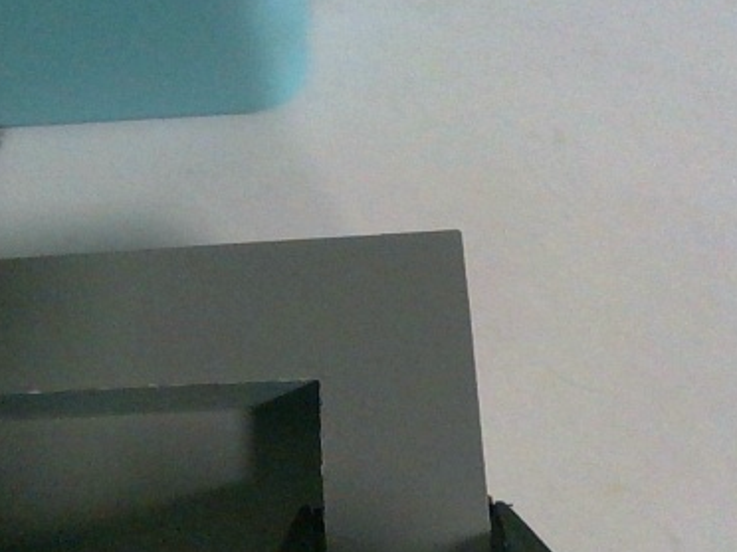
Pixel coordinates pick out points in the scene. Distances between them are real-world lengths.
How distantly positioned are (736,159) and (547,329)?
0.07m

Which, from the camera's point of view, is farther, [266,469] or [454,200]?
[454,200]

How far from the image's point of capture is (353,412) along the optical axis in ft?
0.31

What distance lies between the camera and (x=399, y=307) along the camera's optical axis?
10.0 centimetres

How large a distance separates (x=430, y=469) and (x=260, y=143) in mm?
139

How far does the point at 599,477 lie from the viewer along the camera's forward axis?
17.6 centimetres

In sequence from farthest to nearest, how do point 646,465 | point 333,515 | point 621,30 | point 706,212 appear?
point 621,30 > point 706,212 > point 646,465 > point 333,515

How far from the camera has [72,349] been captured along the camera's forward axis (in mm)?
98

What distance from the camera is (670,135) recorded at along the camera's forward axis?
0.21 metres

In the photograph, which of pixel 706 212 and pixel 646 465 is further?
pixel 706 212

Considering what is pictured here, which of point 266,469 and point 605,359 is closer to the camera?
point 266,469

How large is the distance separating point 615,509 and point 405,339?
3.91 inches

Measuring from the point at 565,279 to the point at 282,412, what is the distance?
0.11m

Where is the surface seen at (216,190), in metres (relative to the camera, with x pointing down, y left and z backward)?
(-0.022, 0.040, -0.208)

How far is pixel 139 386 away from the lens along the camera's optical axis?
0.316 feet

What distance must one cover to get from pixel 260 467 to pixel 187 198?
0.12 m

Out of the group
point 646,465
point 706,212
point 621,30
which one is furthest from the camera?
point 621,30

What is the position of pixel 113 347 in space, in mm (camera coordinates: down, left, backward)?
(9, 32, -98)

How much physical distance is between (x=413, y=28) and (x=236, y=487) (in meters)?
0.16

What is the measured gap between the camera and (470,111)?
0.21m

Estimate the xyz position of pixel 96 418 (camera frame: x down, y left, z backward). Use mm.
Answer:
(20, 38, -108)

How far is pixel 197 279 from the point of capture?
0.332 ft

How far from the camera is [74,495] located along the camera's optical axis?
0.343 ft
